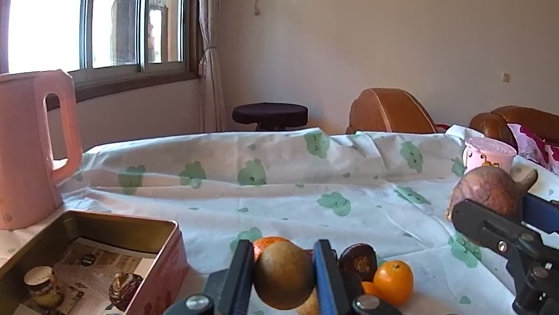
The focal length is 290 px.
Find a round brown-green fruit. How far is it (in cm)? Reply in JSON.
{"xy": [283, 274], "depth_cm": 10.3}
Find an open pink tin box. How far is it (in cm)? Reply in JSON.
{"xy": [72, 230], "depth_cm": 25.2}
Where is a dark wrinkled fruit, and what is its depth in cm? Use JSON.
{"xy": [358, 261], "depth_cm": 23.5}
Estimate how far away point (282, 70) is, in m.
2.458
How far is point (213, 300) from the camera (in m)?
0.081
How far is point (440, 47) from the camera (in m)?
2.127
